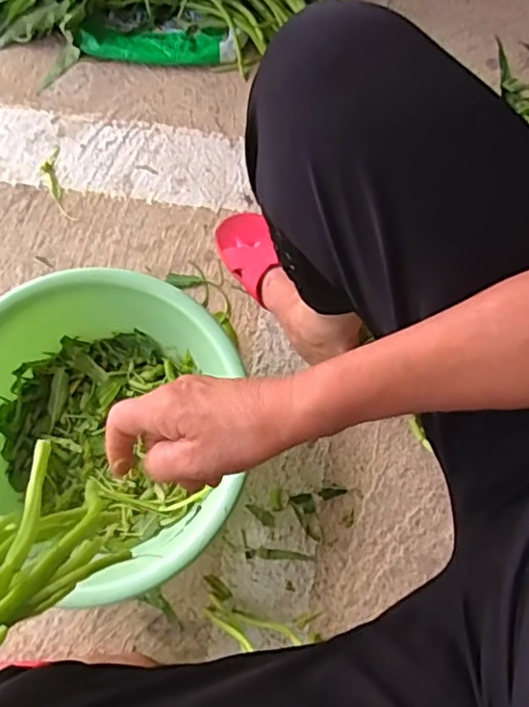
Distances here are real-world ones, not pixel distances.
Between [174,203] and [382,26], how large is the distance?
0.500 meters

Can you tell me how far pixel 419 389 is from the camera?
1.099ft

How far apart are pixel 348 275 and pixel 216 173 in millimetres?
498

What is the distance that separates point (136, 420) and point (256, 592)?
0.432 metres

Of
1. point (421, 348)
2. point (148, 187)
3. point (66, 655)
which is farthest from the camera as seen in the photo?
point (148, 187)

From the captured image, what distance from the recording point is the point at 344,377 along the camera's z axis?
33.1 cm

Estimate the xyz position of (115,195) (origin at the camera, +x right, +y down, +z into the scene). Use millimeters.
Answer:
(-202, -215, 834)

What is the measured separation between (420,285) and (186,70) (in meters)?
0.651

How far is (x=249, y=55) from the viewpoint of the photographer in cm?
87.9

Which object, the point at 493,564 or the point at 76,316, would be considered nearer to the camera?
the point at 493,564

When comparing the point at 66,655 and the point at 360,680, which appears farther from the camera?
the point at 66,655

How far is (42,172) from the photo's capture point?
0.839 meters

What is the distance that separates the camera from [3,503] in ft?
2.355

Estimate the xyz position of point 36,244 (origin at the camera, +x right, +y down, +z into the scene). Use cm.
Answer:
(-30.4, -14.6, 81.6)

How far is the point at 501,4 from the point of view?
3.005 ft

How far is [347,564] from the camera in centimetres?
73.0

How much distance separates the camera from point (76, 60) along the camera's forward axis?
2.861 feet

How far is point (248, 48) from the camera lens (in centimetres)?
87.5

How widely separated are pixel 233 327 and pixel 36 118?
411 millimetres

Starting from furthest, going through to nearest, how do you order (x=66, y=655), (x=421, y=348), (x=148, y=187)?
(x=148, y=187) → (x=66, y=655) → (x=421, y=348)

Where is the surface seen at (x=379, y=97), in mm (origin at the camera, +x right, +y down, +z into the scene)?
(68, -152, 365)

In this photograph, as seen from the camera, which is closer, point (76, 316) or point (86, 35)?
point (76, 316)
